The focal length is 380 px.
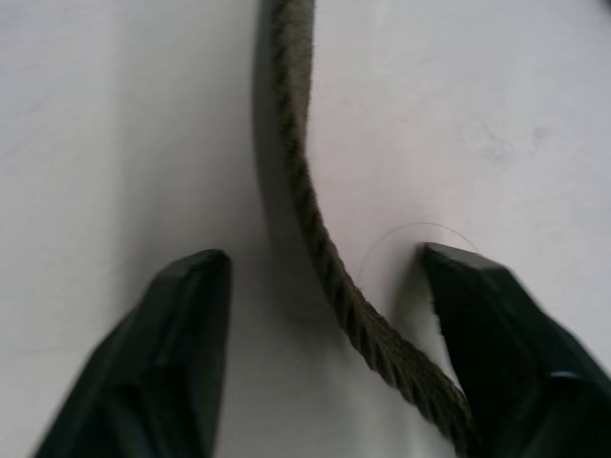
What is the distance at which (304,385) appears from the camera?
9.3 cm

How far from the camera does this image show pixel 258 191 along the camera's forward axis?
0.10 metres

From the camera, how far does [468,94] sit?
110mm

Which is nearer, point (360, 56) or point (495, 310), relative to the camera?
point (495, 310)

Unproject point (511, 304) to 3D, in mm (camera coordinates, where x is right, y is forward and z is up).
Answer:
(37, 66, -15)

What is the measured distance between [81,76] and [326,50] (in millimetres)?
68

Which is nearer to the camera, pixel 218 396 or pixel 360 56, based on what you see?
pixel 218 396

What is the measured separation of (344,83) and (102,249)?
8.0 centimetres

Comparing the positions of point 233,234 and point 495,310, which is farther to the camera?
point 233,234

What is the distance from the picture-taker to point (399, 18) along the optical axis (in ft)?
0.36

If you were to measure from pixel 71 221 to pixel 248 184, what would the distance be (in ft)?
0.16

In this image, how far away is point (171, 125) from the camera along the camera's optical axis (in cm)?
10.1

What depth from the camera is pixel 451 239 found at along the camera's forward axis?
0.10 meters

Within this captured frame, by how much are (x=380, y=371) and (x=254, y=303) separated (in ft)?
0.11

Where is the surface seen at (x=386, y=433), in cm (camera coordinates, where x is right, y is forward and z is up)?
(2.1, 9.4, -5.3)

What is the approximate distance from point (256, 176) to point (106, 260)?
45 mm

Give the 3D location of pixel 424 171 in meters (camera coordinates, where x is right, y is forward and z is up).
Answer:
(0.035, 0.106, 0.015)

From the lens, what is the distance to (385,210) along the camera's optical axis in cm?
10.3

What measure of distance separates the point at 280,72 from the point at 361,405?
88mm

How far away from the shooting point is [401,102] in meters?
0.11

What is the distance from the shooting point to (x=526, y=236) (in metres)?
0.11
